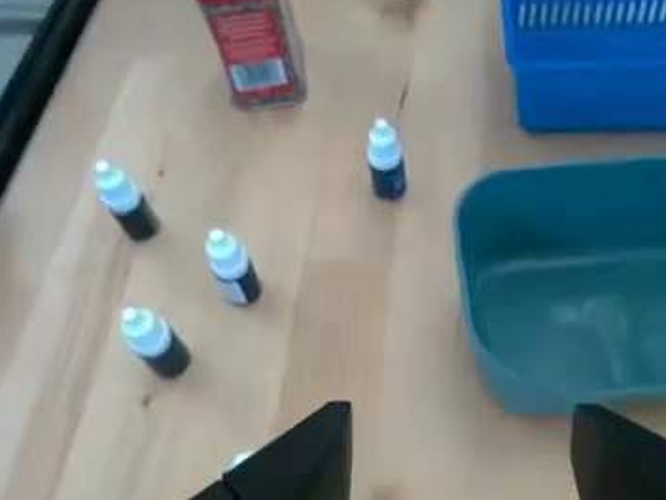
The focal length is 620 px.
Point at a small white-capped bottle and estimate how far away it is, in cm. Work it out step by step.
Position in the image: (122, 197)
Opposite edges: (97, 165), (152, 235)
Span in the image = sqrt((152 - 97)^2 + (235 - 165)^2) = 89 px
Real span ≈ 4.6 cm
Depth = focal length * real span / span in the image = 620 * 4.6 / 89 = 32.0 cm
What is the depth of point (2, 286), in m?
0.328
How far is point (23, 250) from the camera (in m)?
0.339
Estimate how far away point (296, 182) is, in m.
0.354
